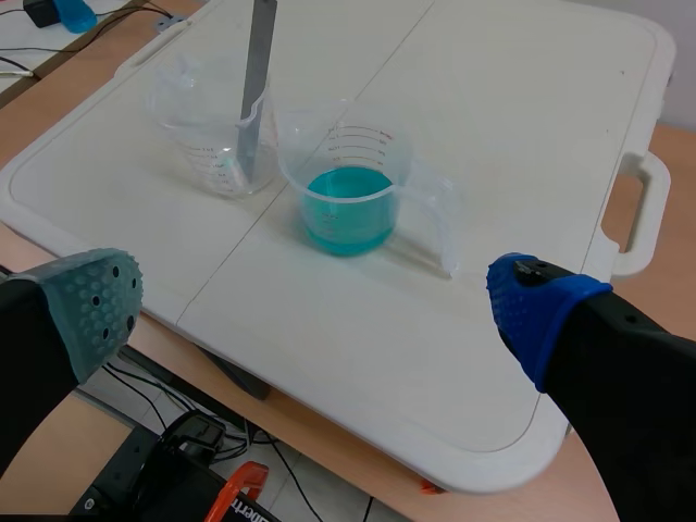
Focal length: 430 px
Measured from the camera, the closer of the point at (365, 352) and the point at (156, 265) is the point at (365, 352).
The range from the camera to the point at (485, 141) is 407 millimetres.
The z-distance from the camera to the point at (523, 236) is 351 millimetres.
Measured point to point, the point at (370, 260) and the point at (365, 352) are 77 millimetres apart.
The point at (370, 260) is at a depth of 346 millimetres.
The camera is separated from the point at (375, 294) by 331 millimetres.
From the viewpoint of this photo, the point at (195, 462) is 470 millimetres away.
